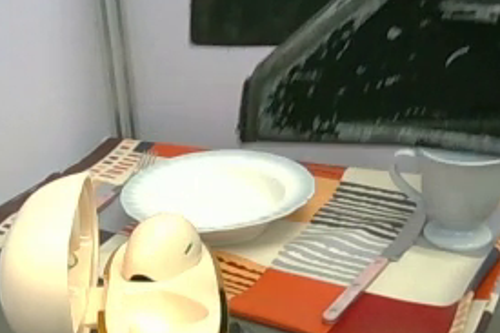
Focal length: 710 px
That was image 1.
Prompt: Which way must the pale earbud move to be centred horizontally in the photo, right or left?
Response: right

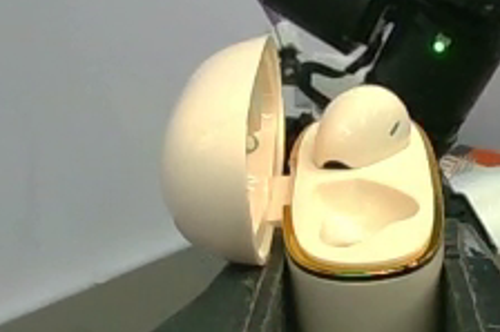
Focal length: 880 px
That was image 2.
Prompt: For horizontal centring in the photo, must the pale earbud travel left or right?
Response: left

